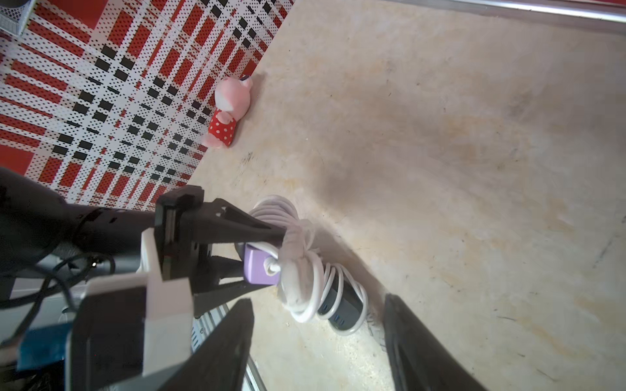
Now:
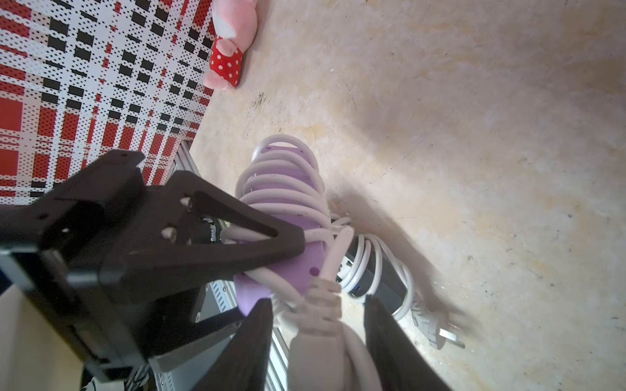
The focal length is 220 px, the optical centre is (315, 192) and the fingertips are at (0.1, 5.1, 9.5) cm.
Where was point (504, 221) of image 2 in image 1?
[426, 247]
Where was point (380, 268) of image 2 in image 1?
[341, 287]
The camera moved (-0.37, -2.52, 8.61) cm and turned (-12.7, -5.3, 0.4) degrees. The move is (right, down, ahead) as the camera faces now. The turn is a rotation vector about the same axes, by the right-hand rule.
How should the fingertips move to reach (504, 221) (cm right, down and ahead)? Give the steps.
In image 1: (426, 247)
Lens distortion: small
Without the rotation = (426, 247) rotated by (12.7, 5.3, -0.4) degrees = (449, 198)
Parallax in x = 449 - 504 = -55 px
Pixels from centre = 449 - 315 = 134 px
Depth = (focal length × move right - pixels from centre × move ahead) / parallax = (220 × (-0.37) - 134 × 8.61) / (-55) = (-81.4 - 1153.74) / (-55) = -1235.14 / (-55) = 22.5 cm
Right of the camera ≈ 19.5 cm
Down from the camera ≈ 2.8 cm
Offset = (right, down, depth) - fingertips = (19.5, 2.8, 22.5) - (0.1, 5.1, 9.5) = (19.4, -2.3, 13.0) cm
Between the fingers? no
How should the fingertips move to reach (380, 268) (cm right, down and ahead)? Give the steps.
In image 1: (341, 287)
Lens distortion: small, but non-square pixels can throw off triangulation
Estimated depth ≈ 24.9 cm
Right of the camera ≈ 7.4 cm
Down from the camera ≈ 8.1 cm
Offset = (right, down, depth) - fingertips = (7.4, 8.1, 24.9) - (0.1, 5.1, 9.5) = (7.3, 3.0, 15.4) cm
Between the fingers? no
